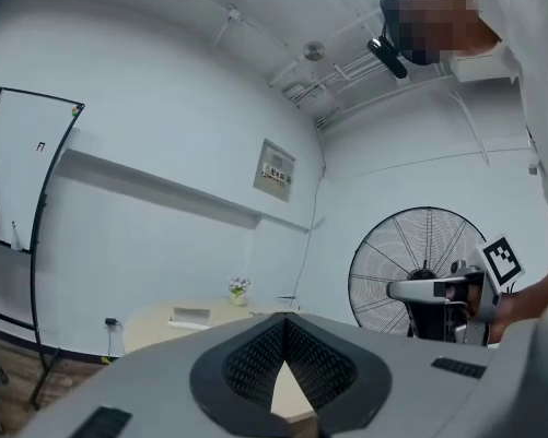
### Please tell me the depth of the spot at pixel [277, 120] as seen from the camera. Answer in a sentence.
Relative to the camera, the spot at pixel [277, 120] sits at a depth of 1.71 meters.

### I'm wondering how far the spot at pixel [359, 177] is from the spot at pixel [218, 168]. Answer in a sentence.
Taking depth into account, the spot at pixel [218, 168] and the spot at pixel [359, 177] are 1.41 meters apart.

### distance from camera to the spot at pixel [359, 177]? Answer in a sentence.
From where the picture was taken, the spot at pixel [359, 177] is about 1.64 meters away.

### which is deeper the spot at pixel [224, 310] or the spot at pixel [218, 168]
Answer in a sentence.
Looking at the spot at pixel [224, 310] and the spot at pixel [218, 168], the one further back is the spot at pixel [218, 168].

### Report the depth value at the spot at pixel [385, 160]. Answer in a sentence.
The estimated depth of the spot at pixel [385, 160] from the camera is 1.45 meters.

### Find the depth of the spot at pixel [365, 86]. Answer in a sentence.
In camera coordinates, the spot at pixel [365, 86] has a depth of 1.55 meters.

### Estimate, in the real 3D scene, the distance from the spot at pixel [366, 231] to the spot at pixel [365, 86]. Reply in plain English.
Straight-line distance, the spot at pixel [366, 231] to the spot at pixel [365, 86]: 1.75 meters.

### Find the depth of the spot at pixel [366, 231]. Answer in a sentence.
The distance from the camera to the spot at pixel [366, 231] is 1.43 meters.

